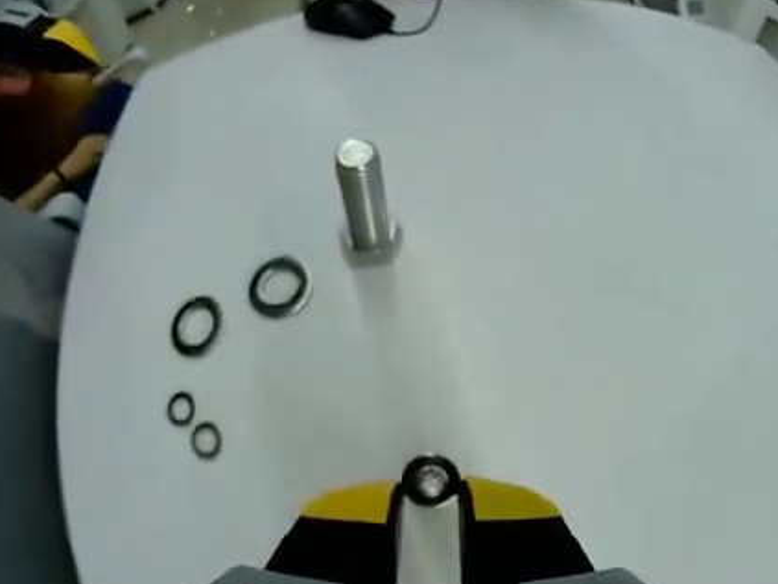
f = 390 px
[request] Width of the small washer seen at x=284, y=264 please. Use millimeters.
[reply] 33 mm
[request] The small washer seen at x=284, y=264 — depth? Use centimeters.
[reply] 20.9 cm
